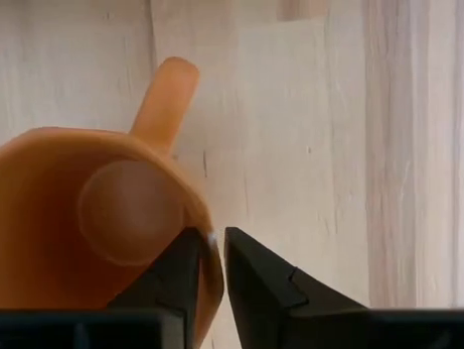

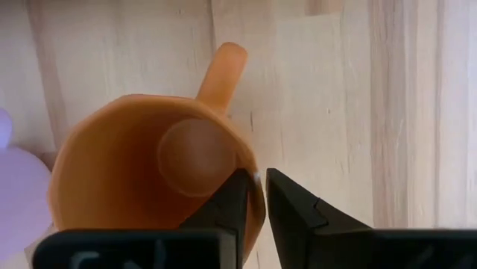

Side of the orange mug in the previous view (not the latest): left.
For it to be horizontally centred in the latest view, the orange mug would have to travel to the right.
